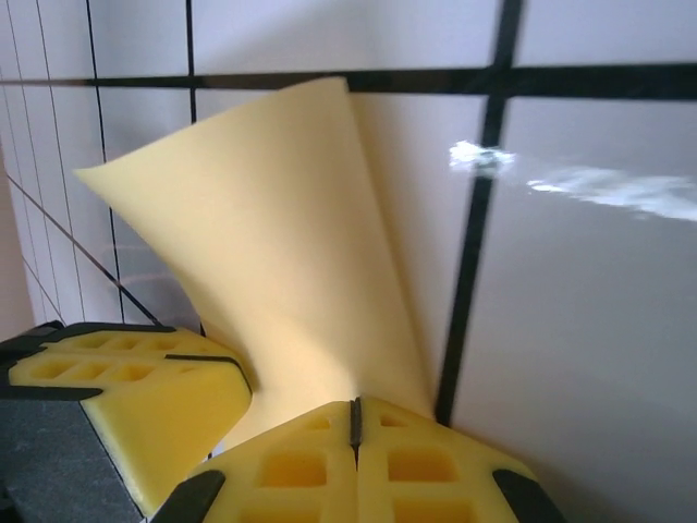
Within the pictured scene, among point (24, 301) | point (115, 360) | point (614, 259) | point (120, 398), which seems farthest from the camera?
point (24, 301)

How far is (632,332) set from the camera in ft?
0.178

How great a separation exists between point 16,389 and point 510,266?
0.121 metres

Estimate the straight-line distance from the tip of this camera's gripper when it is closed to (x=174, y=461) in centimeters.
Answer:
5.5

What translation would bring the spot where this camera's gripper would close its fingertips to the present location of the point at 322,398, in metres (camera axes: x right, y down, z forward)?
(-0.008, -0.002, 0.013)

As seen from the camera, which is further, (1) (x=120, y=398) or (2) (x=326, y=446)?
(1) (x=120, y=398)

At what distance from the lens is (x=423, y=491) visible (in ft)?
0.192

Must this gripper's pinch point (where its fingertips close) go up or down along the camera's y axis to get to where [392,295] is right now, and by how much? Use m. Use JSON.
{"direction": "up", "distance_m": 0.029}

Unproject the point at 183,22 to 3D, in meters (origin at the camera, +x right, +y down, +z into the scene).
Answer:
(-0.048, -0.072, 0.125)

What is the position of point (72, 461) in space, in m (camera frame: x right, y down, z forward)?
(-0.069, 0.049, 0.107)

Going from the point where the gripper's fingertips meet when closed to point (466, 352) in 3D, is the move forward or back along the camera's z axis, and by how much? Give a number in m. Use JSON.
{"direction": "back", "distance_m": 0.019}

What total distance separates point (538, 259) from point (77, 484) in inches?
4.75

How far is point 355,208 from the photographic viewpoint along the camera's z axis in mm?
82

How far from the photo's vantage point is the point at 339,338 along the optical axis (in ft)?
0.310

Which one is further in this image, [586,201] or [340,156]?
[340,156]

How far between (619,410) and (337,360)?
5.6 cm

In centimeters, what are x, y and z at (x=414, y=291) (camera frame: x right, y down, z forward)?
(1.2, 0.5, 8.0)

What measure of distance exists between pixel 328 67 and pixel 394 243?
0.124 feet

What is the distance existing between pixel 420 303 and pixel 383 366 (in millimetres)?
17

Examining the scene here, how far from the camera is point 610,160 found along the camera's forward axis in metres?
0.053

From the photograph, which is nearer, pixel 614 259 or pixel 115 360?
pixel 614 259

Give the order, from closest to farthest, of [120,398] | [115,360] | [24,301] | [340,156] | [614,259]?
[614,259]
[340,156]
[120,398]
[115,360]
[24,301]

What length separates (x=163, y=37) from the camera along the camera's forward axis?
136mm

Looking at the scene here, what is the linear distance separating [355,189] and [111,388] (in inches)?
3.22

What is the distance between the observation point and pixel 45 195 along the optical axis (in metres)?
0.343

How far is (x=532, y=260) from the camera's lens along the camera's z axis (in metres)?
0.062

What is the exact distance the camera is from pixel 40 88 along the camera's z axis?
282mm
